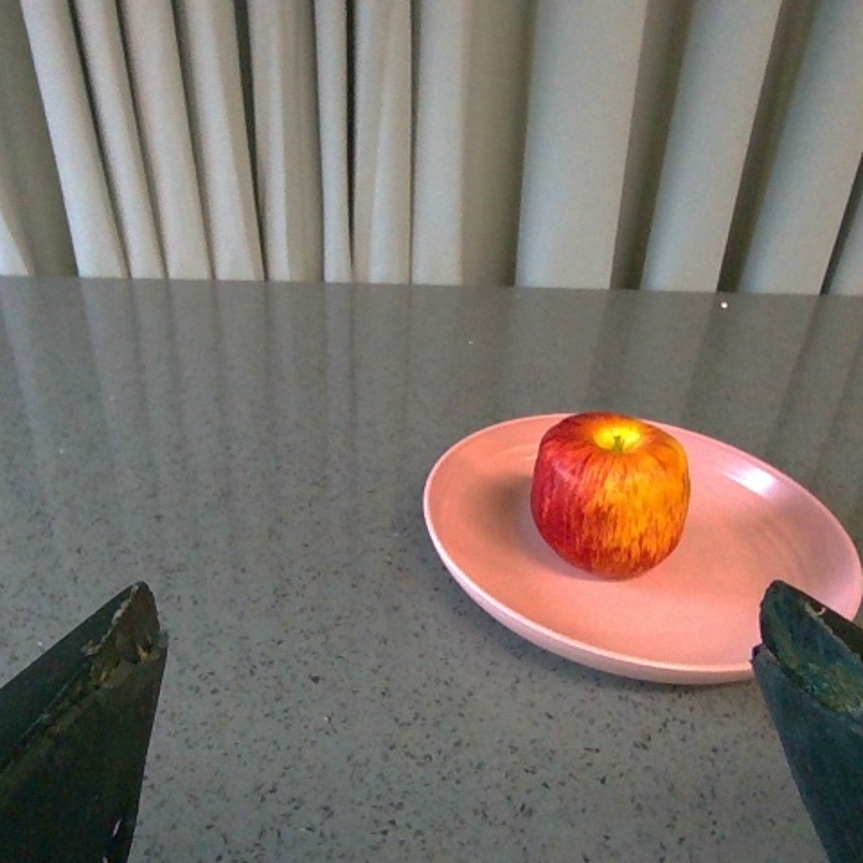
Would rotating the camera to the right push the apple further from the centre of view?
No
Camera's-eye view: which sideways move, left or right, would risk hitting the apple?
Right
